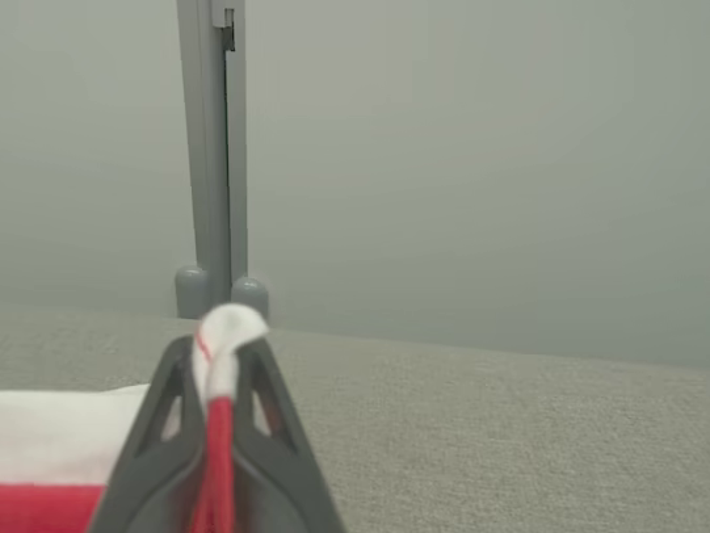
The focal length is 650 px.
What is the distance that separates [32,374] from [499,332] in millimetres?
479

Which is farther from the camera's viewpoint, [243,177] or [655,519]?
[243,177]

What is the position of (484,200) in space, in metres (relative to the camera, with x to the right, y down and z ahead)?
(0.110, -0.058, 0.618)

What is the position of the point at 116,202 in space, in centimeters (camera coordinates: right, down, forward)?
(-25.5, -7.0, 66.4)

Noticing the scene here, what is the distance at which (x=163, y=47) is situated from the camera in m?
0.58

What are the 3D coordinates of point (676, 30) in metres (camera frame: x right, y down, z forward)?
(0.231, -0.173, 0.544)

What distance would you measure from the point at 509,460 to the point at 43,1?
0.56m

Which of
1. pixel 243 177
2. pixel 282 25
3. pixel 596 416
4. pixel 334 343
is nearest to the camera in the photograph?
pixel 596 416

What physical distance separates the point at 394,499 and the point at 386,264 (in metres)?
0.40

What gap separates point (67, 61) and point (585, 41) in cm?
45.1

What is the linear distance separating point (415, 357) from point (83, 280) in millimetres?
490

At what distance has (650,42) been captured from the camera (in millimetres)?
549

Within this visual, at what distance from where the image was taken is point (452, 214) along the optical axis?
0.63m

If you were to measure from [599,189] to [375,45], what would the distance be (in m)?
0.22

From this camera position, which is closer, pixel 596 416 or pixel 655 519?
pixel 655 519

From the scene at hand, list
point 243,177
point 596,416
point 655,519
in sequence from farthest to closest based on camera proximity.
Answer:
point 243,177 → point 596,416 → point 655,519

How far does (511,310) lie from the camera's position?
0.67 meters

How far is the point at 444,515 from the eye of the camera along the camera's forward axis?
26.4cm

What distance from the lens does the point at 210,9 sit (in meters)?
0.57

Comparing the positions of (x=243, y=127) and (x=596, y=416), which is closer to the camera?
(x=596, y=416)

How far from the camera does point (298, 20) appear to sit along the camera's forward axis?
55.7 centimetres

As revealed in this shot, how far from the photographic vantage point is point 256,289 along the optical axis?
68.0 cm

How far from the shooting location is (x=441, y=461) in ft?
0.96
